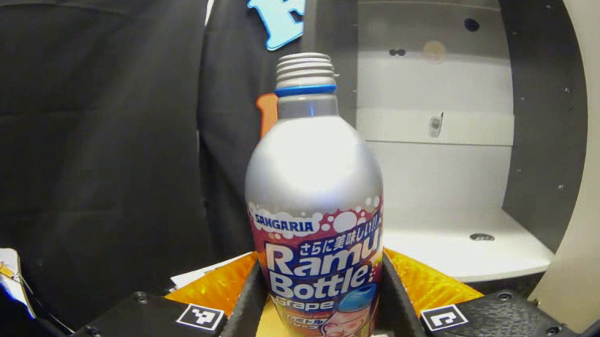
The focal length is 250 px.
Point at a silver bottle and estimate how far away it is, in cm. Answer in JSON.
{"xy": [313, 176], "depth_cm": 8.5}
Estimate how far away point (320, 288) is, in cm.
8.7
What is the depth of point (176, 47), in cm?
74.2
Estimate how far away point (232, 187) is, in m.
0.853
